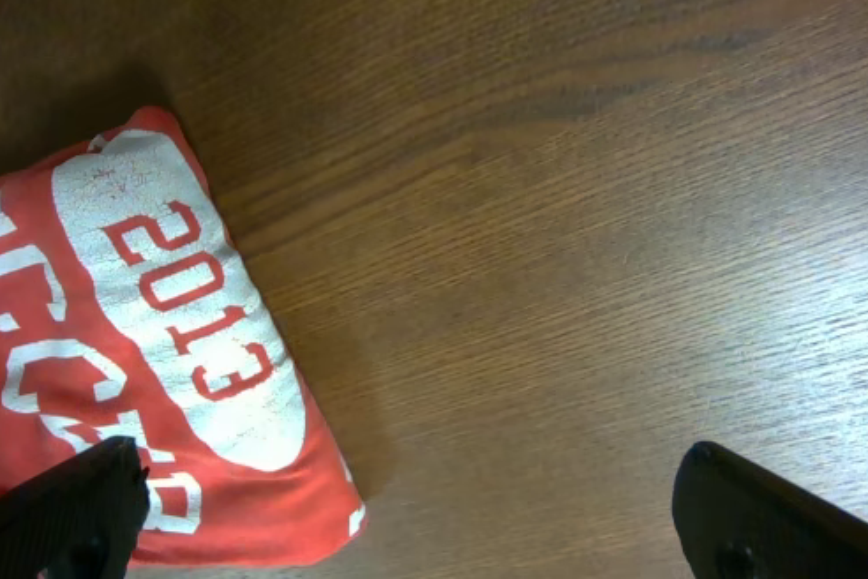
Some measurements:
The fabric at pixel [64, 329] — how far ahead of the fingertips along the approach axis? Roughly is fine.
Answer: Around 11 cm to go.
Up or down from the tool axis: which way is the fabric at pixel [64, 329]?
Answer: You'd move down.
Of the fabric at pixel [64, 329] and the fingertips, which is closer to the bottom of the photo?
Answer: The fingertips are nearer the bottom of the photo than the fabric at pixel [64, 329].
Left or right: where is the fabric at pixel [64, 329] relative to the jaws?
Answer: Pretty sure it's left.
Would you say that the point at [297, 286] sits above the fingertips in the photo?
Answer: Yes.
